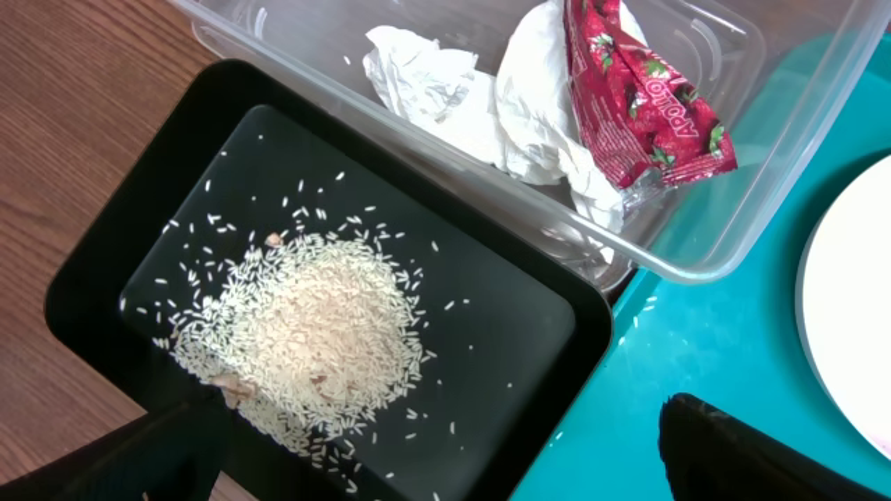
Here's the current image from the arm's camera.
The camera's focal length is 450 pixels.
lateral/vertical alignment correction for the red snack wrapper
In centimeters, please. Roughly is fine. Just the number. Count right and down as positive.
10, -3
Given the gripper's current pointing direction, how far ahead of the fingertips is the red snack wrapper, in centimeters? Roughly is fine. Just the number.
14
